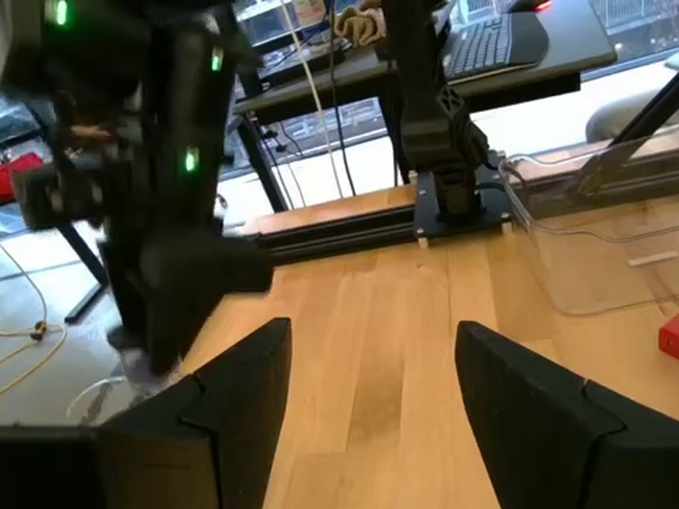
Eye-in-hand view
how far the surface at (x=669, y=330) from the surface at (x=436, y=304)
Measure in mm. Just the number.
216
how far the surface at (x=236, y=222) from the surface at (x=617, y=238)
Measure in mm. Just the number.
2618
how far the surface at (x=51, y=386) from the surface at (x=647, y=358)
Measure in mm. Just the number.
2479
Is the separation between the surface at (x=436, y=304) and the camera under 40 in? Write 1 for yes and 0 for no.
1
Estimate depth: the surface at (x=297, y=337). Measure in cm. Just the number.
55
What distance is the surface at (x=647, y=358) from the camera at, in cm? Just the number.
38
